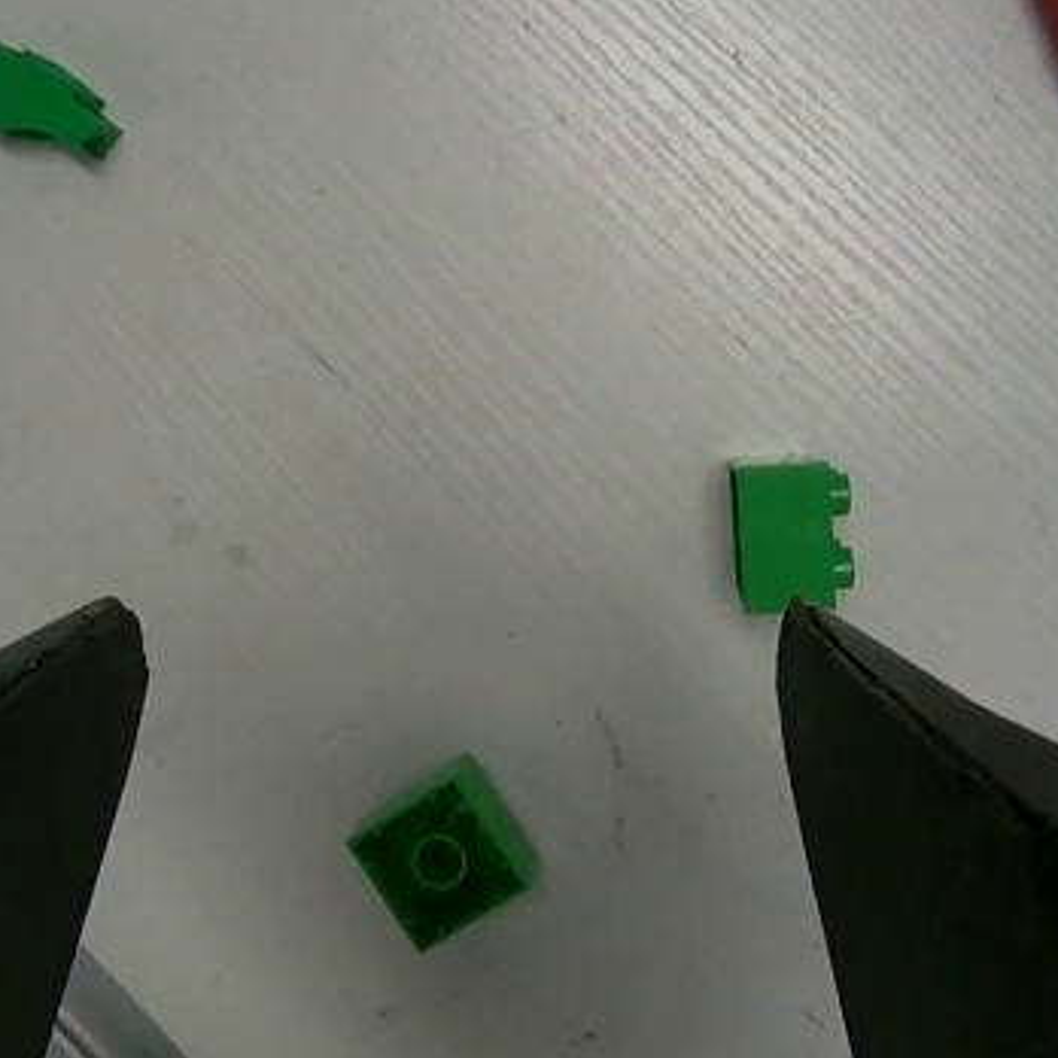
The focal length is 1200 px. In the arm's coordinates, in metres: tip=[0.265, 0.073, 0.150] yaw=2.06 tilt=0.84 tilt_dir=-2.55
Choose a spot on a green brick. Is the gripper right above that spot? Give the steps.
Green brick: pixel (442, 849)
Where the gripper would land: (549, 535)
Gap right in the image ≈ -0.023 m
Gap up in the image ≈ -0.073 m
Image right, in the arm's axes = (cos(yaw), sin(yaw)) = (cos(2.06), sin(2.06)) = (-0.470, 0.883)
Image up, in the arm's axes = (-sin(yaw), cos(yaw)) = (-0.883, -0.470)
Move = gap right · image right + gap up · image up = -0.023 · (-0.470, 0.883) + (-0.073) · (-0.883, -0.470) = (0.075, 0.014) m
Goal = tip + move = (0.265, 0.073) + (0.075, 0.014) = (0.340, 0.087) m
Length of the move = √(0.075² + 0.014²) = 0.076 m
Lined up (within 0.02 m)? 0.076 ≥ 0.02, so no
